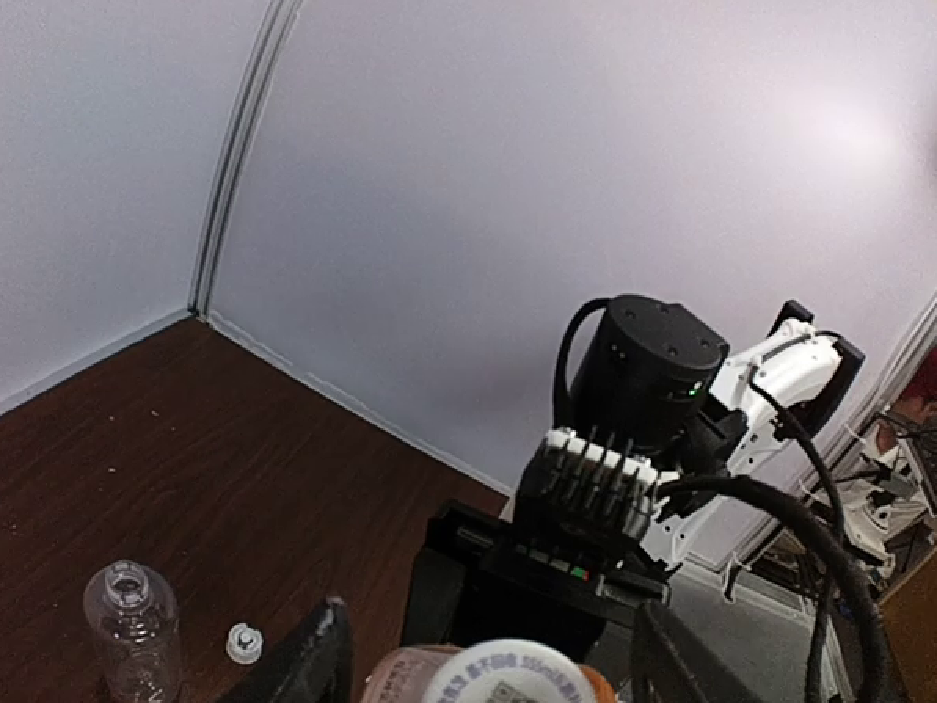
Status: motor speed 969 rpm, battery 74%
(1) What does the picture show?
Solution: A black and white robot arm stands by a dark wood-look surface with a clear open bottle and a small white cap on it, while a white-capped bottle sits between the gripper's fingers in front of pale wall panels.
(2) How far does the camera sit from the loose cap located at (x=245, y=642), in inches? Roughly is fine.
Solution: approx. 15 in
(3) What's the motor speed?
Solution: 969 rpm
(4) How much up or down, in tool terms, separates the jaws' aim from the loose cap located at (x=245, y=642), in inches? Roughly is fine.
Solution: down 12 in
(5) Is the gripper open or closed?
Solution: It's open, with its fingers apart around a white-capped bottle.
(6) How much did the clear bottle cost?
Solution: Can't tell from the photo.
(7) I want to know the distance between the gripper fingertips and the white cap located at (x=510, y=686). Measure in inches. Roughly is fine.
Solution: approx. 1 in
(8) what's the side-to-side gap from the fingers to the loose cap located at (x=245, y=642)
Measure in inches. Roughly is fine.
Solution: left 9 in
